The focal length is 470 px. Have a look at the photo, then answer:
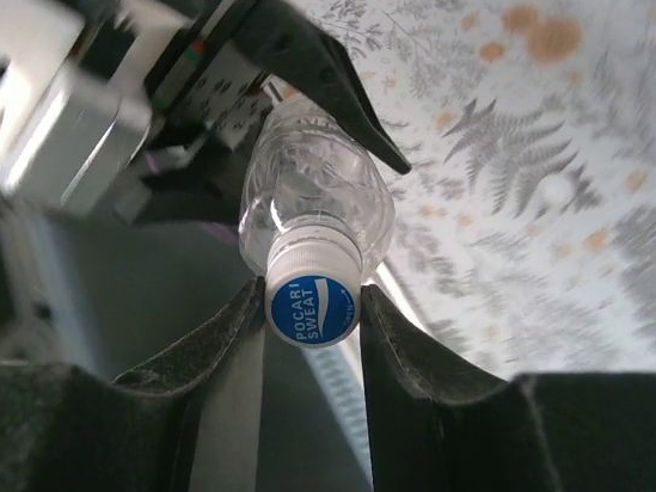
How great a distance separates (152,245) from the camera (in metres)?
0.669

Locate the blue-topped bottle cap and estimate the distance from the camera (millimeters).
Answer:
(314, 307), 118 millimeters

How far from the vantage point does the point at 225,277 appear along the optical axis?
0.596 m

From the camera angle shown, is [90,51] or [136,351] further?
[136,351]

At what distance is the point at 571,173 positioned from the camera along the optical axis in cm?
42.0

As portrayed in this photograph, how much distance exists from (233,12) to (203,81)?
0.027m

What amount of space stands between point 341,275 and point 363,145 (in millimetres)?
106

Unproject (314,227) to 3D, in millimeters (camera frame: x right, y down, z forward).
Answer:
(-4, -6, 149)

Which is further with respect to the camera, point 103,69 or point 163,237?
point 163,237

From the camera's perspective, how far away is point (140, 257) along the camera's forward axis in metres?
0.677

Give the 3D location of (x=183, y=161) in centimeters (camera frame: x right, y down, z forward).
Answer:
(-6.6, -3.9, 21.3)

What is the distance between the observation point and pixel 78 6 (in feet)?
0.358

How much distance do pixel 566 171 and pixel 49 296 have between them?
0.777 meters

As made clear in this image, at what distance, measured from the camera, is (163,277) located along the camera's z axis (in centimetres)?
64.9

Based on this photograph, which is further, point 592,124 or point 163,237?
point 163,237

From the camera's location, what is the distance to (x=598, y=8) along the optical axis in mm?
425

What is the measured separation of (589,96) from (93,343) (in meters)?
0.711

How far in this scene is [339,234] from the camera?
14.9cm
